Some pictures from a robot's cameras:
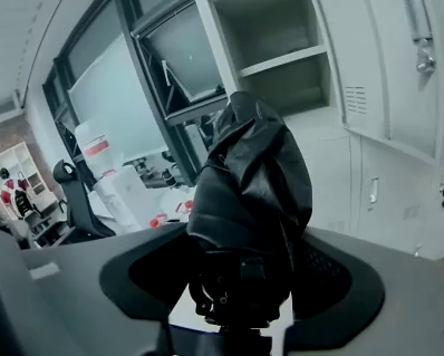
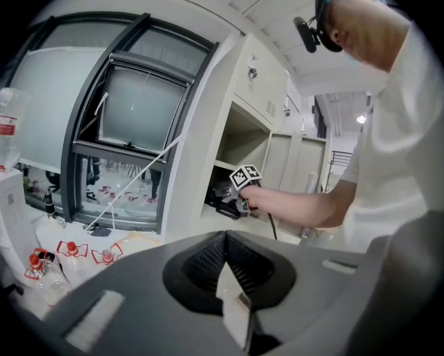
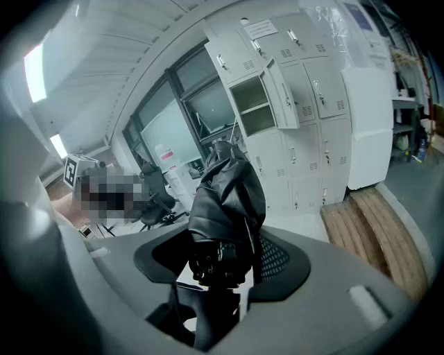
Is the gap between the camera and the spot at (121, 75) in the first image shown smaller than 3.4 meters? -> Yes
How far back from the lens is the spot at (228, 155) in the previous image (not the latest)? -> 0.74 meters
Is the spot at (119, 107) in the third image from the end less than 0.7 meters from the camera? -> No
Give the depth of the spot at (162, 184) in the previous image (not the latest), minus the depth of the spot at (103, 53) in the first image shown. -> -0.44 meters
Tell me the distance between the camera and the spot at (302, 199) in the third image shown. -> 0.88 meters
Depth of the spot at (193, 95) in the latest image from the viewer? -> 1.43 meters
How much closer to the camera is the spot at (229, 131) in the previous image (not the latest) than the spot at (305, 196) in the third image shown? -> 0.16 meters
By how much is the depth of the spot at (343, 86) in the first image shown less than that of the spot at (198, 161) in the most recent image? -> 1.84 meters
